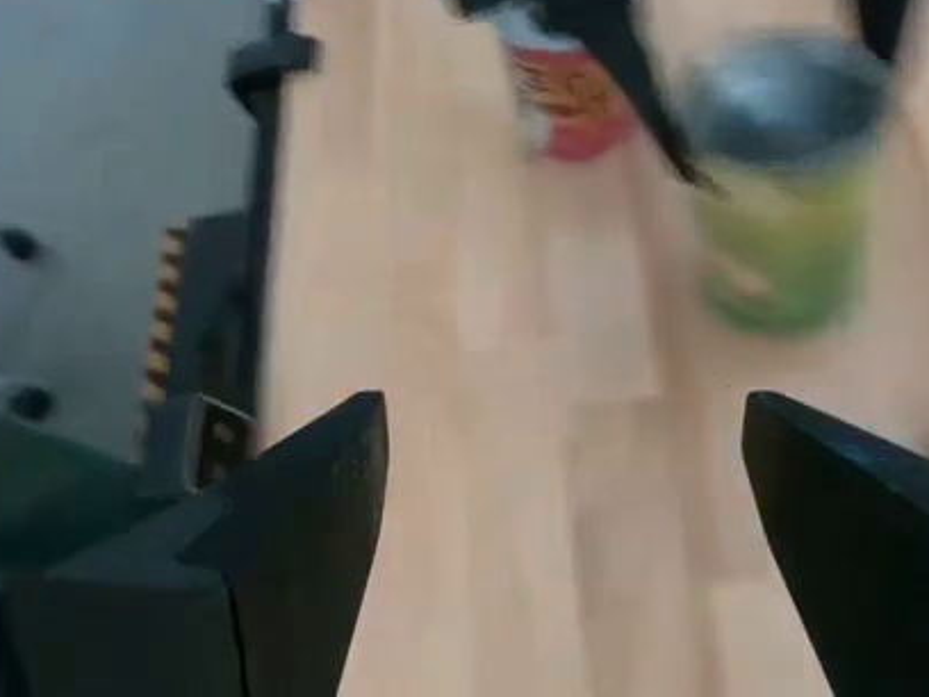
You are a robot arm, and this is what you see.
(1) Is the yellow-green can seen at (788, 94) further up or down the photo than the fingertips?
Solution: up
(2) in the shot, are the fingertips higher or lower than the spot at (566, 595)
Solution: higher
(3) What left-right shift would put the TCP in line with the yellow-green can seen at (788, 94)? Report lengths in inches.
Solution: right: 3 in
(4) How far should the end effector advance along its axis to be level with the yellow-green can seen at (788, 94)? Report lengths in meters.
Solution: 0.16 m
